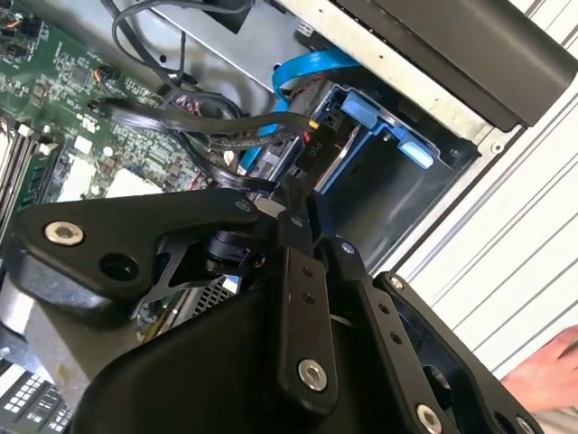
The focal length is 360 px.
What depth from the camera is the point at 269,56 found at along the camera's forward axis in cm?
20.4

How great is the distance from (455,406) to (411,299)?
0.107 feet

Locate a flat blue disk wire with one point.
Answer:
(303, 67)

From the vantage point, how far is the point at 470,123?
14.4 centimetres

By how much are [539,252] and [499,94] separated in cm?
26.8

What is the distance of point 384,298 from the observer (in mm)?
100

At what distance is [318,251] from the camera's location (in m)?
0.125

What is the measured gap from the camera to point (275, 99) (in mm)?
301

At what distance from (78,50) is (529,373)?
654mm

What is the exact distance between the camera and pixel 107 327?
6.9 centimetres

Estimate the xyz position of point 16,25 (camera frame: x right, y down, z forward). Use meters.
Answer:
(-0.207, -0.145, 0.271)

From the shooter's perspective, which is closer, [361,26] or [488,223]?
[361,26]

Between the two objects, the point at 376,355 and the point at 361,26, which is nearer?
the point at 376,355

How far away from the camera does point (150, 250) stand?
79 mm

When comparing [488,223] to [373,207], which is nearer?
[373,207]

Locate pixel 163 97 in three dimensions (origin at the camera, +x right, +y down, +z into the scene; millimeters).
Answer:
(-102, -98, 294)

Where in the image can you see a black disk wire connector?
(305, 150)

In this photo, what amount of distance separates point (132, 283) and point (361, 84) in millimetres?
128

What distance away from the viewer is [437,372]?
10.1 centimetres
